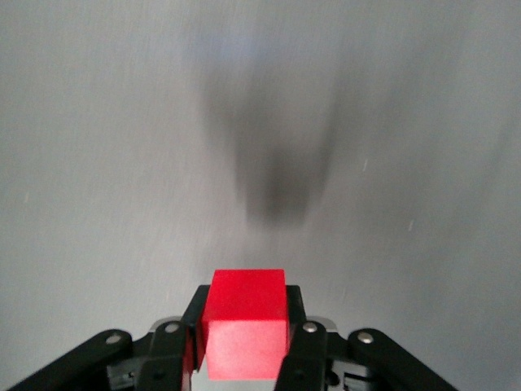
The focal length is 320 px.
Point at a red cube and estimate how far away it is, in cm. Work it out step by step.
Location: (247, 324)
Opposite edges: (203, 325), (288, 325)
Span in the image = 288 - 203 = 85 px
Real span ~ 3.4 cm
Depth = focal length * real span / span in the image = 320 * 3.4 / 85 = 12.8 cm
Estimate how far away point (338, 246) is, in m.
0.207
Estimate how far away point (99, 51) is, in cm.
15.3
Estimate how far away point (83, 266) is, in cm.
20.6
